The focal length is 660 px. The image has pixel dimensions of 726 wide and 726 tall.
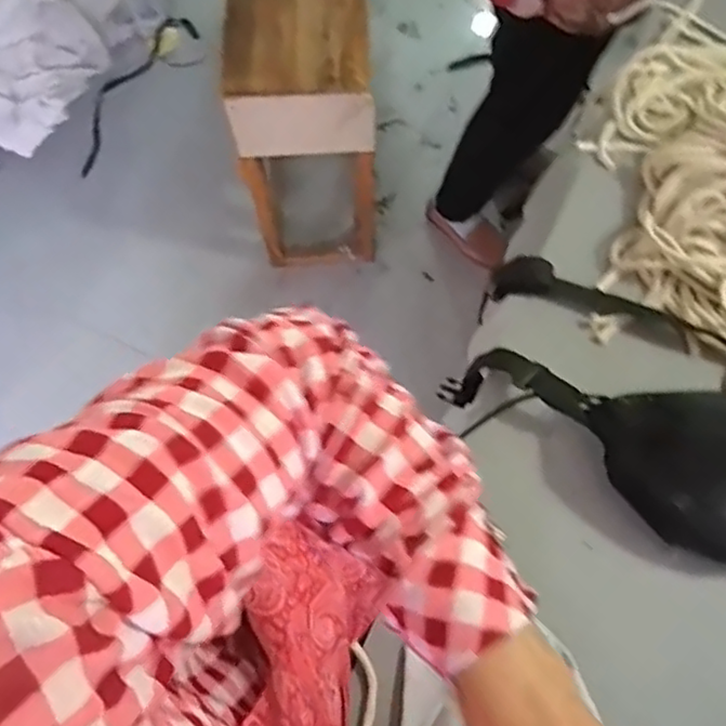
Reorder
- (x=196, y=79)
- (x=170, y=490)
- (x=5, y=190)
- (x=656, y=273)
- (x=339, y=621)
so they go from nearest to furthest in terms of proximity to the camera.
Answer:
(x=170, y=490) → (x=339, y=621) → (x=656, y=273) → (x=5, y=190) → (x=196, y=79)

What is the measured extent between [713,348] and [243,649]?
0.488 metres

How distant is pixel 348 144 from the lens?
1081mm

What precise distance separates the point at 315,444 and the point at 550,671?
0.391 feet

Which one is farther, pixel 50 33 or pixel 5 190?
pixel 5 190

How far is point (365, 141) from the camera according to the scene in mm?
1076

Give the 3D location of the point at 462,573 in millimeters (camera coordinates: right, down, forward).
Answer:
(36, 77, 246)

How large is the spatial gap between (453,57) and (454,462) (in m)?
1.632

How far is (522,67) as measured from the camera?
109.1cm

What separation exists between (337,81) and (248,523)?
89.7cm

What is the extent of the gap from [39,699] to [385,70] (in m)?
1.700

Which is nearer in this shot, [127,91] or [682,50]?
[682,50]

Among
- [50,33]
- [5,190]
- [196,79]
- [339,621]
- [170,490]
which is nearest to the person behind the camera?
[170,490]

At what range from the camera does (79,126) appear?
1.575 m

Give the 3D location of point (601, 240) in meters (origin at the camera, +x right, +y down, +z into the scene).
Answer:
(0.235, -0.122, 0.653)

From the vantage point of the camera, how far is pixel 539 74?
42.76 inches

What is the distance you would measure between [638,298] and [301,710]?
1.488 feet

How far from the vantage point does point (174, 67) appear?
1.686 metres

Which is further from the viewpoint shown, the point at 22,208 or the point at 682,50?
the point at 22,208

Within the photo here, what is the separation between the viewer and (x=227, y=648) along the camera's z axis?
32.4 centimetres

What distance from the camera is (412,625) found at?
251 millimetres

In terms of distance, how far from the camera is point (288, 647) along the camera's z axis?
0.424 m

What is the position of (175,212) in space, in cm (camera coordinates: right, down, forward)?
(-47.3, -38.1, 165.3)
